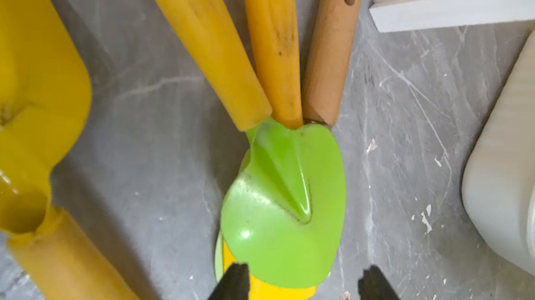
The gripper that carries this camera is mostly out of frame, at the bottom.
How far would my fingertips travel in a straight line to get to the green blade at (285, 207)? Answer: 2.0 in
